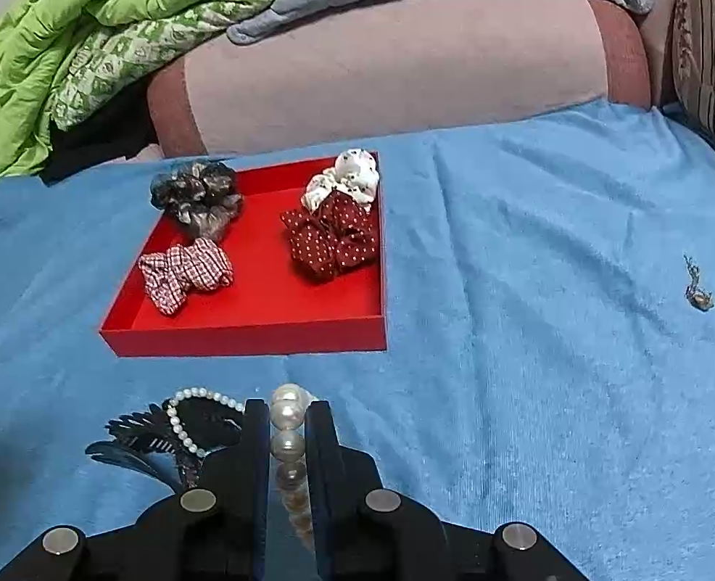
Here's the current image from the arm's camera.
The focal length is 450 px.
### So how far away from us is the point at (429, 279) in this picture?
Close to 36.7 cm.

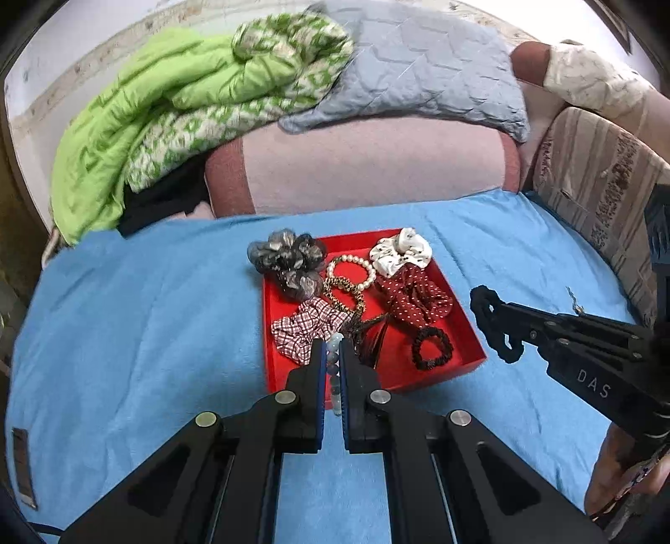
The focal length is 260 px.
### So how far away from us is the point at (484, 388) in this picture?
Close to 24.6 cm.

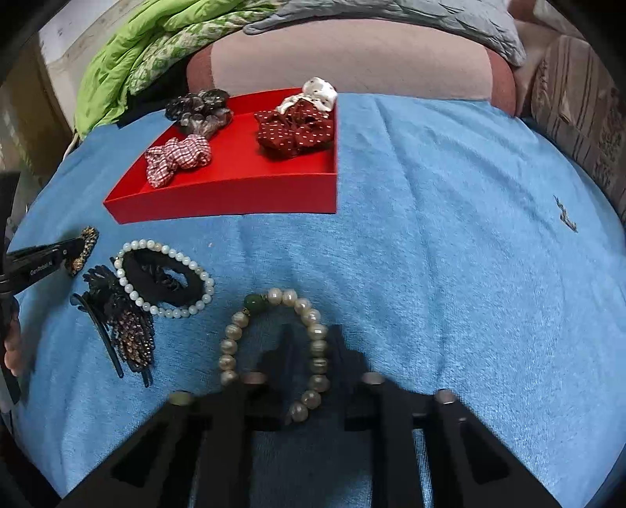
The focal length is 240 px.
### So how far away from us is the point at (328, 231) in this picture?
Close to 16.5 cm.

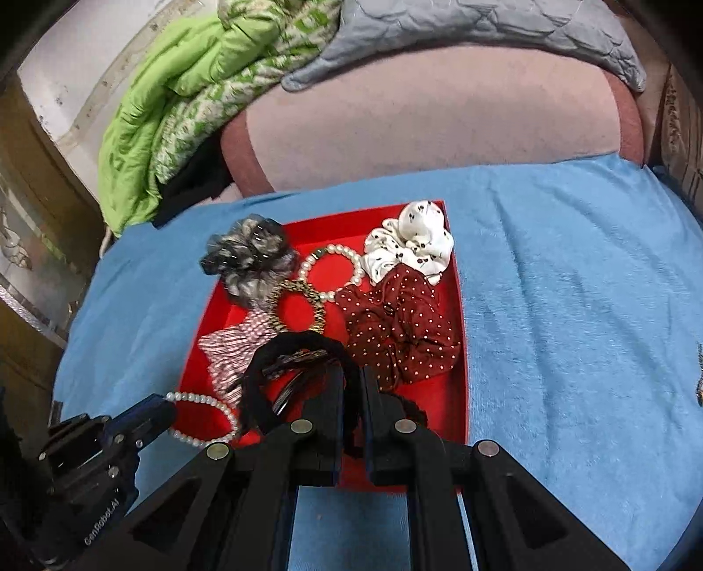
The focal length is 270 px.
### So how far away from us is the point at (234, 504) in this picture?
Close to 5.6 cm.

